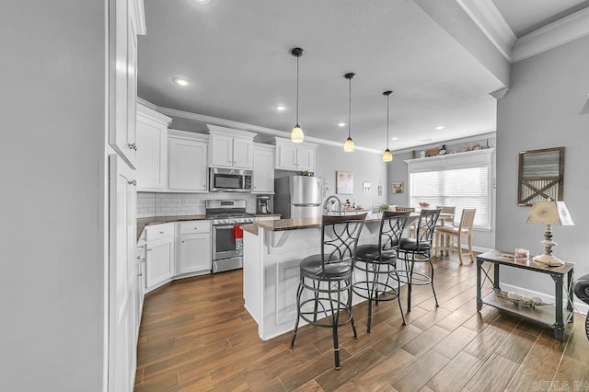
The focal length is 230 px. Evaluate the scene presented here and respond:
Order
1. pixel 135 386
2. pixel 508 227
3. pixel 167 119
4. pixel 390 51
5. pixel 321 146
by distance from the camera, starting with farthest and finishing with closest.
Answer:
pixel 321 146 → pixel 167 119 → pixel 508 227 → pixel 390 51 → pixel 135 386

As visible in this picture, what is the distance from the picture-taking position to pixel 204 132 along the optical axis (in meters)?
4.17

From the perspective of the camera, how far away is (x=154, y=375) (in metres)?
1.60

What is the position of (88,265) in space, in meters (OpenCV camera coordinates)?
(-0.56, 0.19, 0.63)

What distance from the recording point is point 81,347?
60 centimetres

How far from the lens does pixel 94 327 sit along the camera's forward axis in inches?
25.0

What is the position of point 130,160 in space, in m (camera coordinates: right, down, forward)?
(-0.72, -0.16, 1.02)

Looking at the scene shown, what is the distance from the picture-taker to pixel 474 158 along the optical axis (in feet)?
17.7

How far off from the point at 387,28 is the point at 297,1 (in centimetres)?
83

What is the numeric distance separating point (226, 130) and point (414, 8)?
10.1 ft

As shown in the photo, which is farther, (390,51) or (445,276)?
(445,276)

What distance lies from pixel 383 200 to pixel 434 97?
14.0 ft

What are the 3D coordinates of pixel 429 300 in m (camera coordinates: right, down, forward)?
(1.59, 1.23, 2.73)

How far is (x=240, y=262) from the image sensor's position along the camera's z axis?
152 inches

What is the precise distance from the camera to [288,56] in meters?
2.44

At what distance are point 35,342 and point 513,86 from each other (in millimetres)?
4417

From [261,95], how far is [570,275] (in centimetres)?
399

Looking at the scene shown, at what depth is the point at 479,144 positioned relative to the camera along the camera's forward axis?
5.39m

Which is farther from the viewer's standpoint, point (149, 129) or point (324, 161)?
point (324, 161)

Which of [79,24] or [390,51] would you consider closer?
[79,24]

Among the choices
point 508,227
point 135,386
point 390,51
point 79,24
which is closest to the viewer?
point 79,24

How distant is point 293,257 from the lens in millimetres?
2137

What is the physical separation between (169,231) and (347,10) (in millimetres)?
3270
